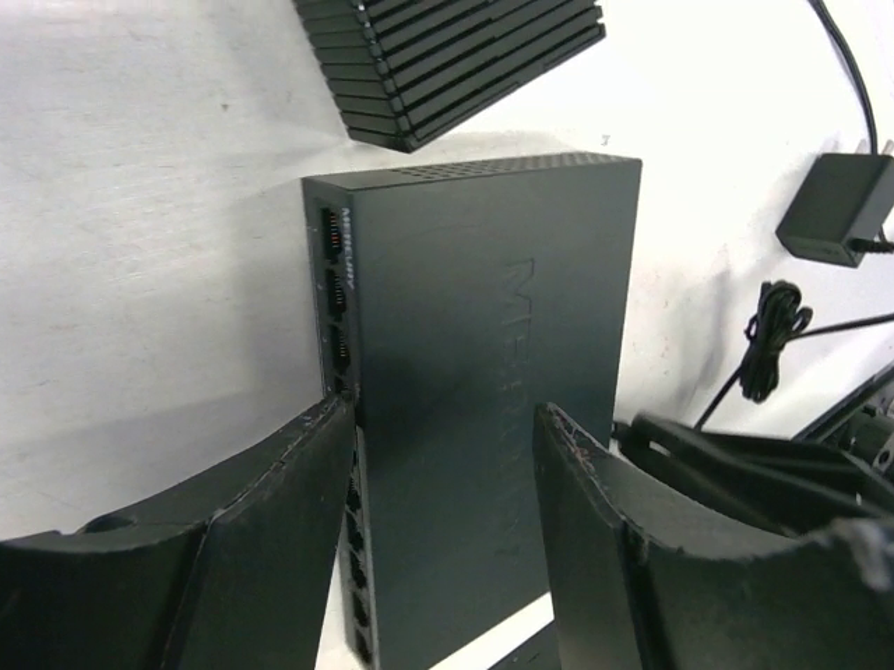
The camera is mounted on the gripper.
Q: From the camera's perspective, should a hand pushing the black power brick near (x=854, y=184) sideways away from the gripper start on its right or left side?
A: left
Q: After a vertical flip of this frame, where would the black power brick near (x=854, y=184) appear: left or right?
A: right
